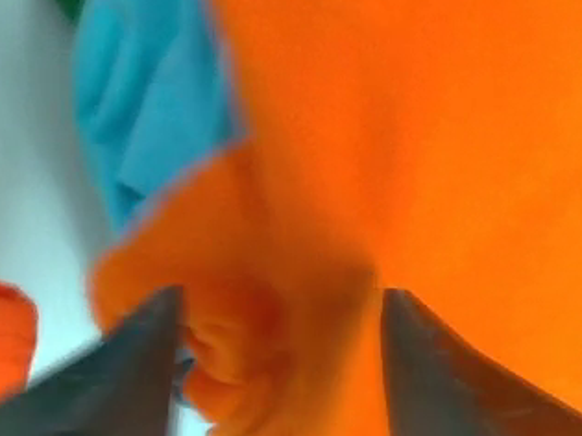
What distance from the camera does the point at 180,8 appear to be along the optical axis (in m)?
0.20

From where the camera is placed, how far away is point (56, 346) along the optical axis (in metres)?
0.29

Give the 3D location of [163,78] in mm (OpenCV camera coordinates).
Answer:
(-36, -39, 200)

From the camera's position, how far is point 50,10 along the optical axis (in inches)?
11.43

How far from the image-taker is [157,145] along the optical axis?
200 millimetres

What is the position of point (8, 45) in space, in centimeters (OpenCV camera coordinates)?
(-11.6, -7.1, 29.1)

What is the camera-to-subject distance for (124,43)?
0.21 m

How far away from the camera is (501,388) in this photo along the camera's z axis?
9.5 cm

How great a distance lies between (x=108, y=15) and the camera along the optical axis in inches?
8.44

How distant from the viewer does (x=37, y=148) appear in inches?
11.60

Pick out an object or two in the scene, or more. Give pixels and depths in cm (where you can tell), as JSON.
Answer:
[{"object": "teal t-shirt", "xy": [143, 91], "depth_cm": 21.0}, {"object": "orange t-shirt", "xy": [512, 109]}]
